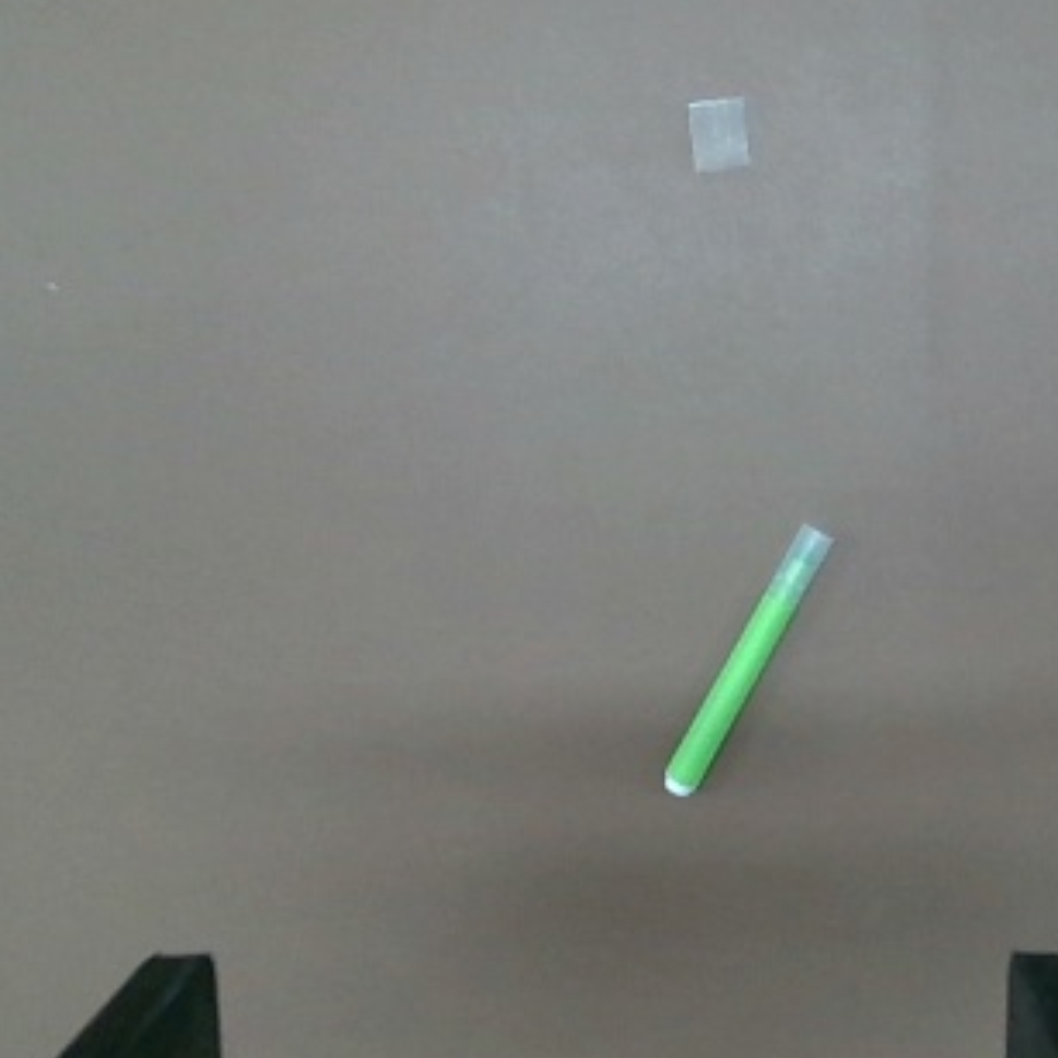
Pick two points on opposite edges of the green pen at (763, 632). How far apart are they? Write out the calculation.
Real span ≈ 13.1 cm
Endpoints: (673, 794), (819, 532)
Span in the image = √((819 − 673)² + (794 − 532)²) = 300 px
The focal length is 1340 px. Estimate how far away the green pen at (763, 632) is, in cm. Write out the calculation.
Distance = focal length × real span / span in the image = 1340 × 13.1 / 300 = 58.5 cm
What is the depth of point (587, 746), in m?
0.59
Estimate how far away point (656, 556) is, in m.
0.59
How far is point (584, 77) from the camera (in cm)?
57.4
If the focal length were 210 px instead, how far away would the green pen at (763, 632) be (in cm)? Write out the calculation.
Distance = focal length × real span / span in the image = 210 × 13.1 / 300 = 9.2 cm
